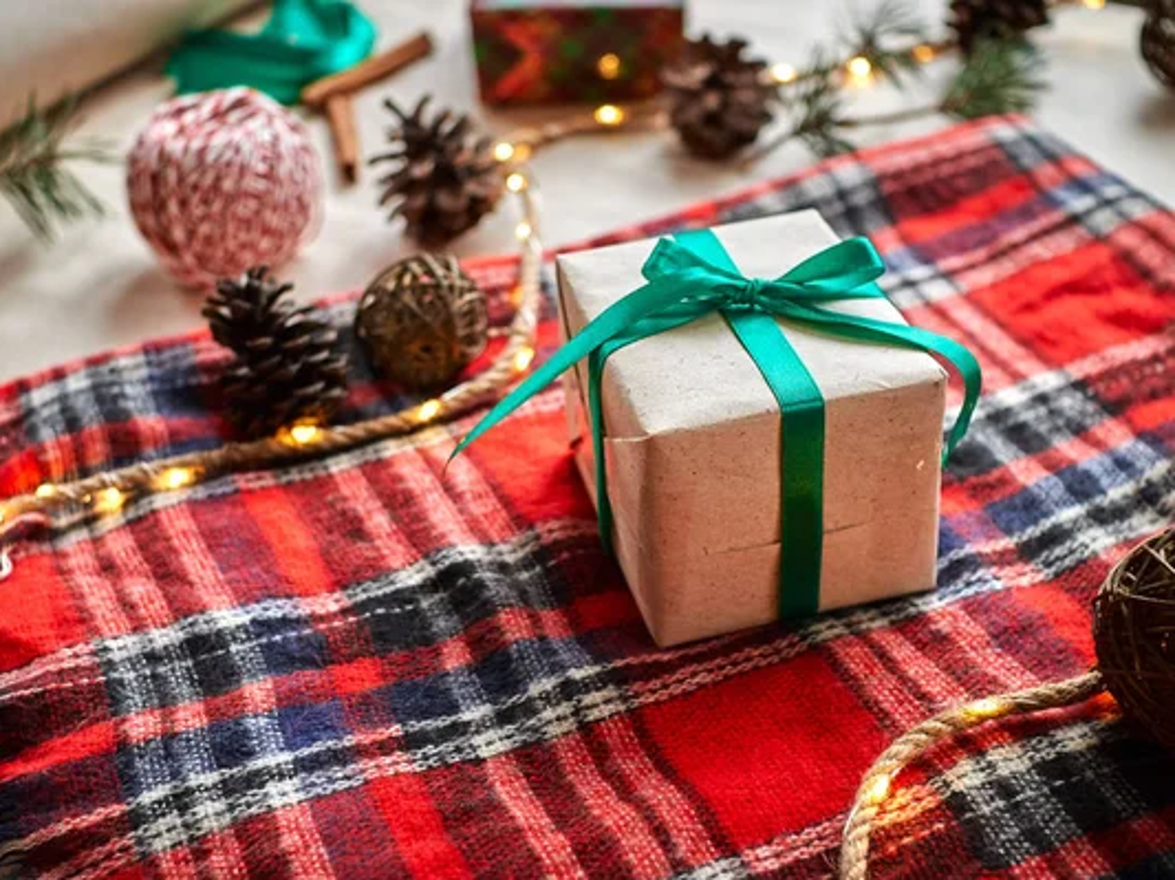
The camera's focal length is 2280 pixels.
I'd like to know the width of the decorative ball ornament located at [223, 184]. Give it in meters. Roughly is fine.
About 0.06 m.
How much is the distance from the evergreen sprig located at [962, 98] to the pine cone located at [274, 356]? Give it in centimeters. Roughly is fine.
About 30 cm.
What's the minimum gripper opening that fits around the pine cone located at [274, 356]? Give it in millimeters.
About 51 mm.
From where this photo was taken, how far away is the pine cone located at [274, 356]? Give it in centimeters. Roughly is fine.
About 71 cm.
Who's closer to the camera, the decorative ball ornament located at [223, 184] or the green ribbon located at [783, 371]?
The green ribbon.
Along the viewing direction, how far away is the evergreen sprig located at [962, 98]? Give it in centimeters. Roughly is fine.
About 85 cm.
